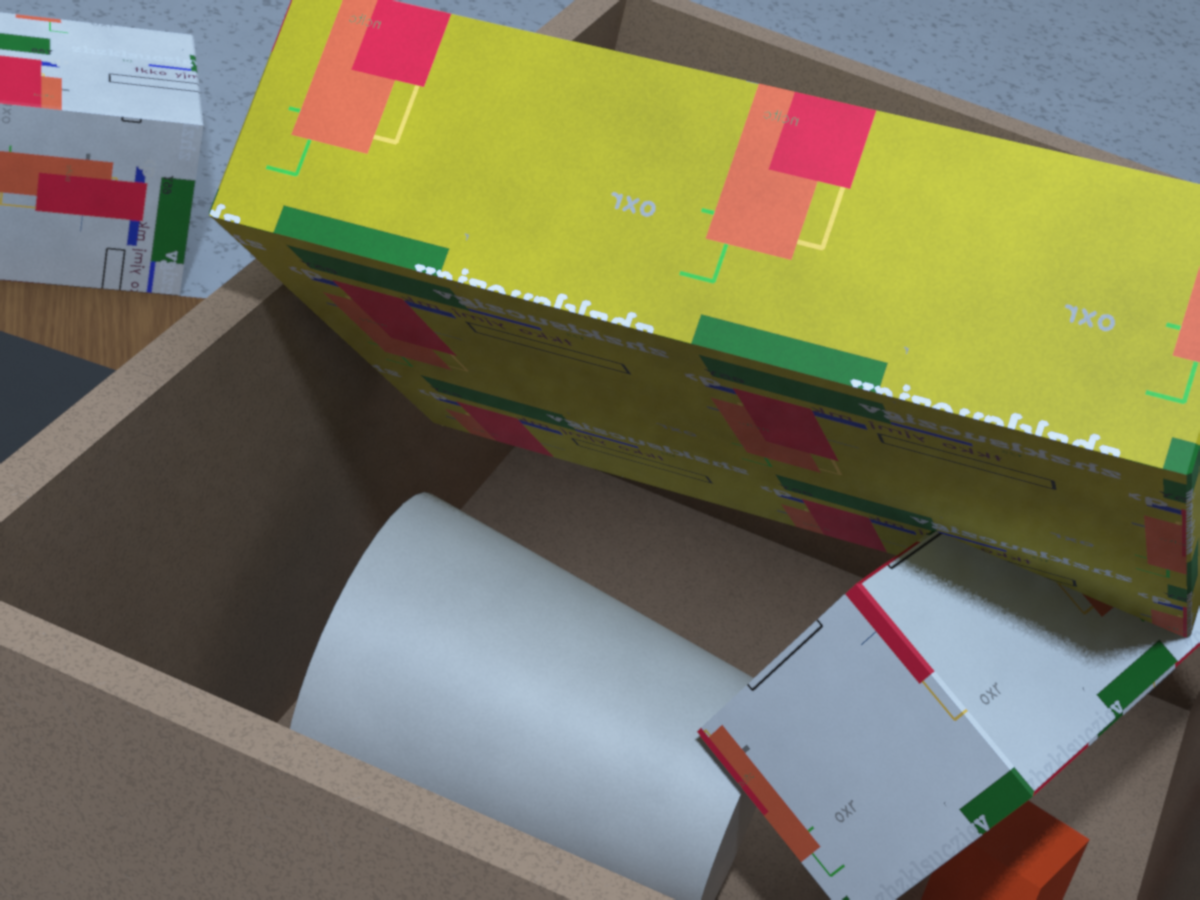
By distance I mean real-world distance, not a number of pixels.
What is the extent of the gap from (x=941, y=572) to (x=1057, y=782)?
201mm

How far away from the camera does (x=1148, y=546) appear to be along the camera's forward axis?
1.624 ft

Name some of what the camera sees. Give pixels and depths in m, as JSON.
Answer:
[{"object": "cup", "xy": [529, 701], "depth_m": 0.586}]

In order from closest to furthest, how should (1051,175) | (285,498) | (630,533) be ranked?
1. (1051,175)
2. (285,498)
3. (630,533)

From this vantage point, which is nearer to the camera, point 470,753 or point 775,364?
point 775,364

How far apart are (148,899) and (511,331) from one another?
141 millimetres

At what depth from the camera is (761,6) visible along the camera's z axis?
1.196 meters

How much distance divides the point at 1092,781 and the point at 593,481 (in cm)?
19.3

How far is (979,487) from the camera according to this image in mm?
495

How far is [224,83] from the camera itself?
997 mm

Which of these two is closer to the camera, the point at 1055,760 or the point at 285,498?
the point at 1055,760

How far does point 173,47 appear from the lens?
853 millimetres

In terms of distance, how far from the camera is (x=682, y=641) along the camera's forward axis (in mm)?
613

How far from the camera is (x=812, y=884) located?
2.169 feet

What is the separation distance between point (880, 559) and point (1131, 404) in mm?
352

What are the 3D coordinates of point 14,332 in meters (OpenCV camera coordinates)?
(-0.199, -0.040, 0.807)

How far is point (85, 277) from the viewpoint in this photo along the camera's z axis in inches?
32.93

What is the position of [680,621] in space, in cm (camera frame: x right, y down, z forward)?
(2.5, 5.4, 74.8)
